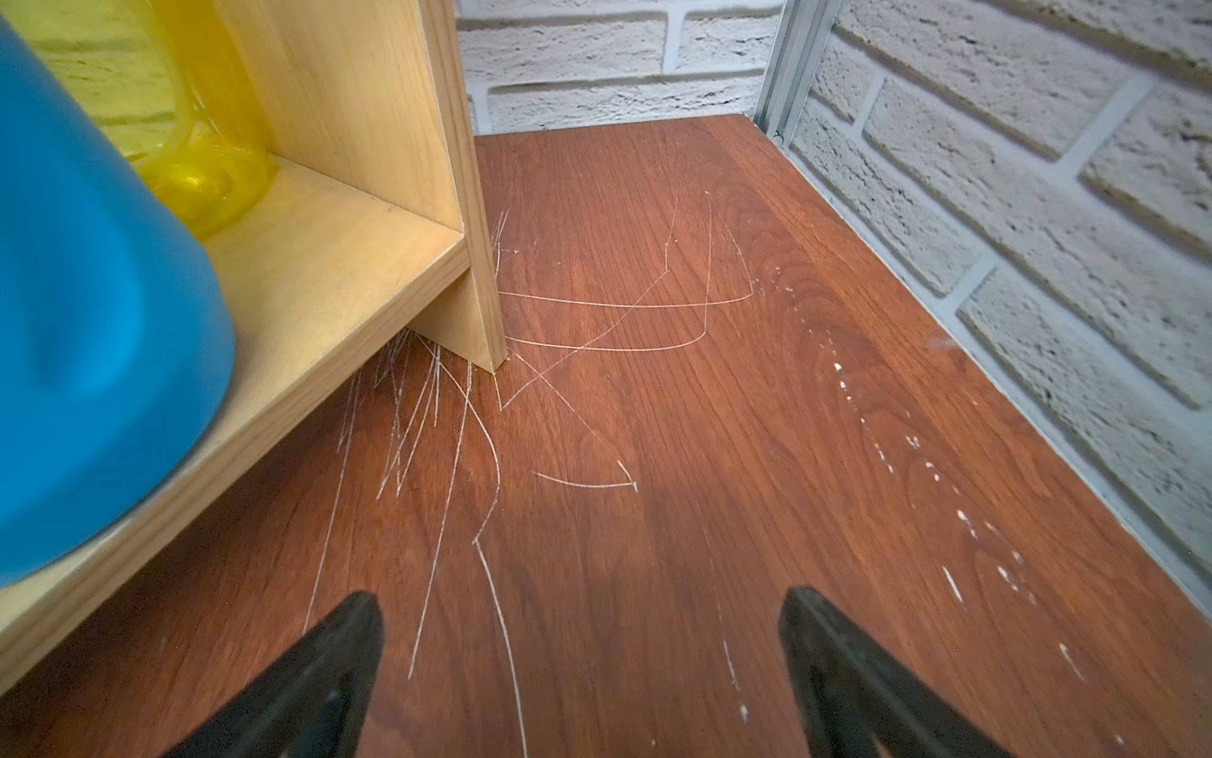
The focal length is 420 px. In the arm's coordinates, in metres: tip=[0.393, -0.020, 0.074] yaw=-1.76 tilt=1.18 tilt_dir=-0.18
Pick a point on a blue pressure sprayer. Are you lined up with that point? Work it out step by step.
Blue pressure sprayer: at (98, 329)
Spot straight below the gripper: (589, 666)
Error right in the picture ≈ -0.093 m
Error up in the picture ≈ 0.033 m
Picture right, in the arm's axes = (cos(yaw), sin(yaw)) = (cos(-1.76), sin(-1.76)) = (-0.188, -0.982)
Picture up, in the arm's axes = (-sin(yaw), cos(yaw)) = (0.982, -0.188)
Move = error right * picture right + error up * picture up = -0.093 * (-0.188, -0.982) + 0.033 * (0.982, -0.188) = (0.050, 0.085) m
Goal = tip + move = (0.393, -0.020) + (0.050, 0.085) = (0.443, 0.065) m
Distance to move = sqrt(0.050^2 + 0.085^2) = 0.099 m
Lined up (within 0.02 m)? 0.099 >= 0.02, so no
